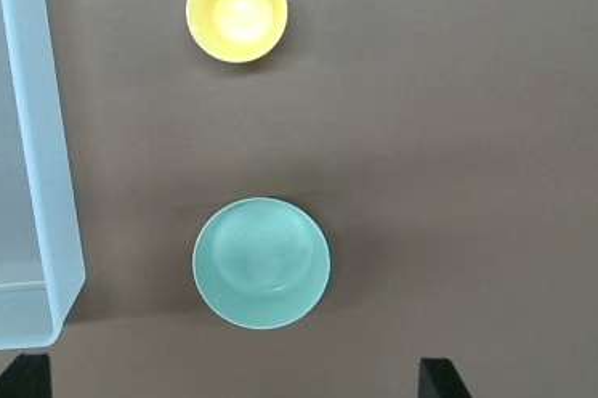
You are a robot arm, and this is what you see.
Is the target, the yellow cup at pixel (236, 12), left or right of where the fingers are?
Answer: left
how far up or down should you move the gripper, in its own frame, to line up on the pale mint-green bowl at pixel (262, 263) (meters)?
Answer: down by 0.098m
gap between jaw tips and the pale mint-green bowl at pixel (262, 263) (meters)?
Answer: 0.425m
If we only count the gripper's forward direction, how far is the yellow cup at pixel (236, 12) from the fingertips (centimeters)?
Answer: 39.5cm
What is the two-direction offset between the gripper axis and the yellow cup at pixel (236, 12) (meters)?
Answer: left by 0.026m; up by 0.133m
